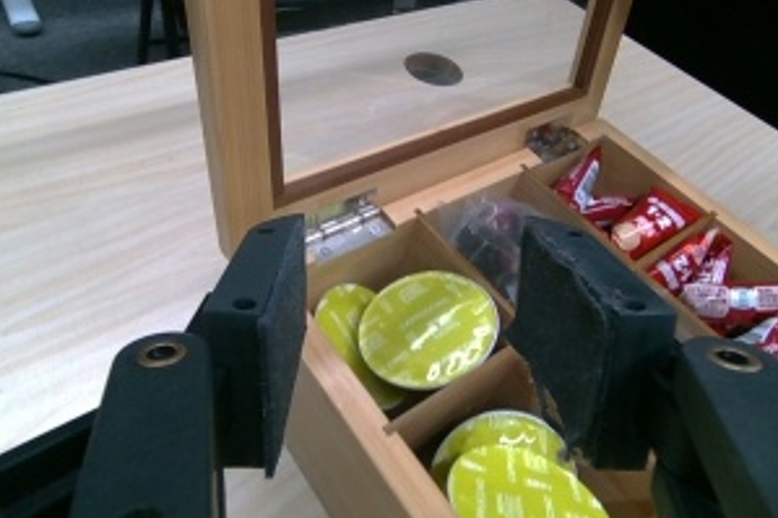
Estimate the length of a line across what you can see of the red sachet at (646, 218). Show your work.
Physical span ≈ 2.2 cm
Endpoints: (634, 206), (667, 239)
Span in the image = √((667 − 634)² + (239 − 206)²) = 47 px
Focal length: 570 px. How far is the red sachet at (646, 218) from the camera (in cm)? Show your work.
Depth = focal length × physical span / span in the image = 570 × 2.2 / 47 = 26.7 cm
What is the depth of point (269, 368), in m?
0.08
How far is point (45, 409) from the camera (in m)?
0.23
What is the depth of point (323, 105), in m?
0.22
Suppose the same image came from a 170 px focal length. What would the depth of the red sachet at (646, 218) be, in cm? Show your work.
Depth = focal length × physical span / span in the image = 170 × 2.2 / 47 = 8.0 cm
